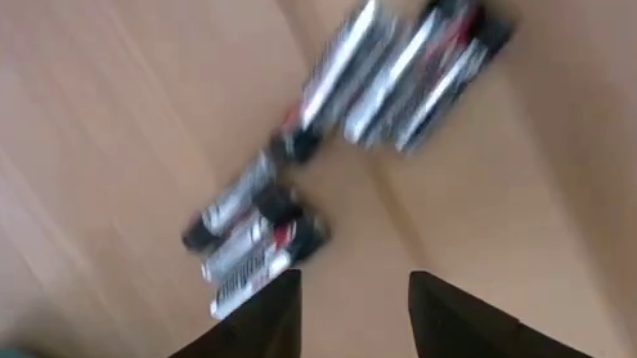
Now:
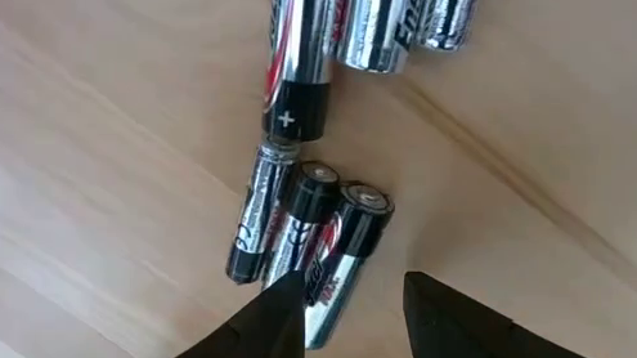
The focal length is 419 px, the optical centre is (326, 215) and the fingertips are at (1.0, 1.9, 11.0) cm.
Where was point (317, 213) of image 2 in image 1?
[279, 218]
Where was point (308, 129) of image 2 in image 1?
[300, 157]
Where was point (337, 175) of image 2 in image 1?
[304, 198]
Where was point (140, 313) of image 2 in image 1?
[75, 248]
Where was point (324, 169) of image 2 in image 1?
[297, 191]
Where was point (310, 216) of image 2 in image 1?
[273, 217]
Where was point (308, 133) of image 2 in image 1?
[299, 159]
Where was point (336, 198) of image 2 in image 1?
[298, 214]
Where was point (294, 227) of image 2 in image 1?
[258, 221]
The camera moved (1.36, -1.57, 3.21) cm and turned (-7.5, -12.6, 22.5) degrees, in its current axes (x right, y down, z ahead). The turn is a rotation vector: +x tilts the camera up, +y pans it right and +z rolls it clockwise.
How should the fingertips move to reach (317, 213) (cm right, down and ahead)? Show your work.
Same point in image 1: (279, 218)
Lens distortion: small
With the camera's turn undone = (279, 218) rotated by (7.5, 12.6, -22.5) degrees = (363, 164)
Shift in y = 164 - 213 = -49 px
Pixels from centre = 164 - 215 = -51 px
Depth = (focal length * move down - pixels from centre * move ahead) / shift = (419 * (-1.57) - (-51) * 3.21) / (-49) = (-657.83 - (-163.71)) / (-49) = -494.12 / (-49) = 10.1 cm
Right of the camera = (x - centre x) * depth / focal length = (317 - 326) * 10.1 / 419 = -0.2 cm
Down from the camera = (y - centre y) * depth / focal length = (213 - 215) * 10.1 / 419 = 0.0 cm
From the fingertips = (right, down, depth) - fingertips = (-0.2, 0.0, 10.1) - (1.0, 1.9, 11.0) = (-1.2, -1.9, -0.9) cm
Is that point where the fingertips would close? no
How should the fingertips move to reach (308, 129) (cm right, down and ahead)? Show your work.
Same point in image 1: (300, 157)
Lens distortion: small
With the camera's turn undone = (300, 157) rotated by (7.5, 12.6, -22.5) degrees = (359, 97)
Shift in x = 359 - 308 = 51 px
Pixels from centre = 359 - 326 = 33 px
Depth = (focal length * move right - pixels from centre * move ahead) / shift = (419 * 1.36 - 33 * 3.21) / 51 = (569.84 - 105.93) / 51 = 463.91 / 51 = 9.1 cm
Right of the camera = (x - centre x) * depth / focal length = (308 - 326) * 9.1 / 419 = -0.4 cm
Down from the camera = (y - centre y) * depth / focal length = (129 - 215) * 9.1 / 419 = -1.9 cm
From the fingertips = (right, down, depth) - fingertips = (-0.4, -1.9, 9.1) - (1.0, 1.9, 11.0) = (-1.4, -3.8, -1.9) cm
Is that point where the fingertips would close? no
